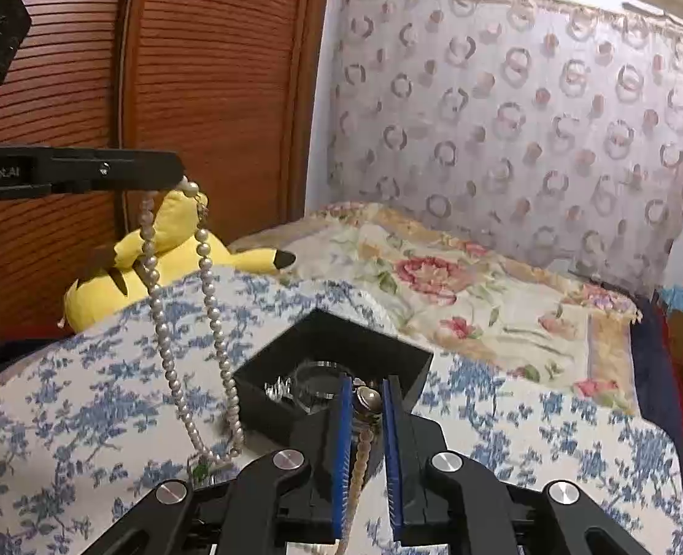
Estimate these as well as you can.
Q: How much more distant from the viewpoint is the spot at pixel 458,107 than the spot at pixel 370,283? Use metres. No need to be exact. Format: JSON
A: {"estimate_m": 0.77}
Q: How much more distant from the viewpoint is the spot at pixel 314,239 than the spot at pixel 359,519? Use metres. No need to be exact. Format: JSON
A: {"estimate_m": 1.04}
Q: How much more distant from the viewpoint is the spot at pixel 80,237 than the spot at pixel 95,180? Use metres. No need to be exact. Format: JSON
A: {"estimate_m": 0.67}
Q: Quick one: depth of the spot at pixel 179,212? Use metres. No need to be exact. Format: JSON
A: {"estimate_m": 0.72}
